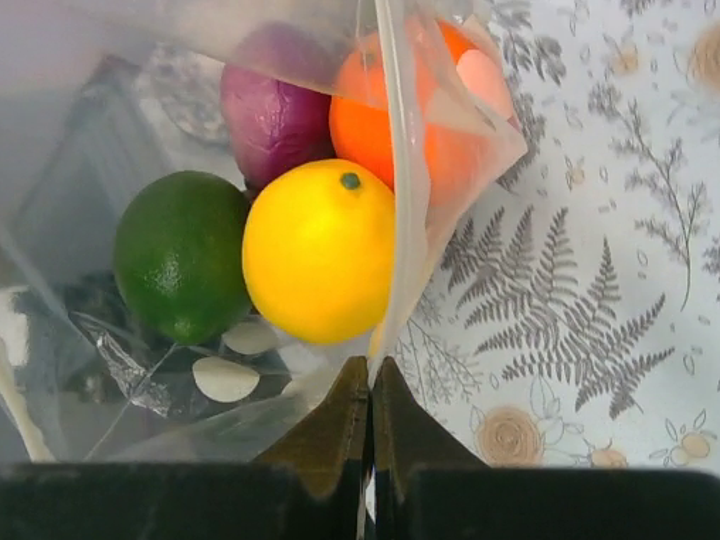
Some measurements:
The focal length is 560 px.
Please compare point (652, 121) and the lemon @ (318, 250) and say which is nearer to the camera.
the lemon @ (318, 250)
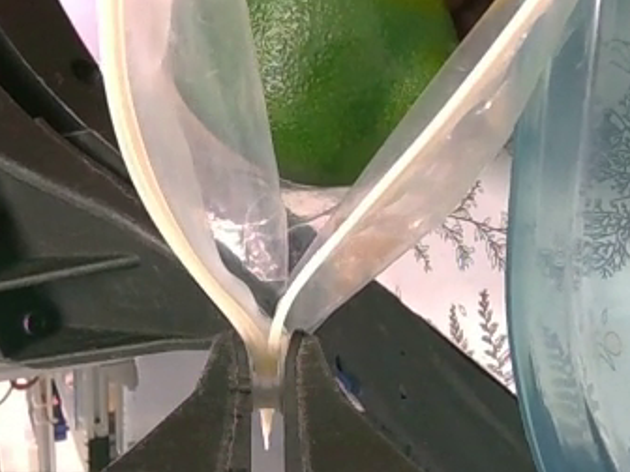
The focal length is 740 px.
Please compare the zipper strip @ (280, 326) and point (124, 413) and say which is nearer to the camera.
the zipper strip @ (280, 326)
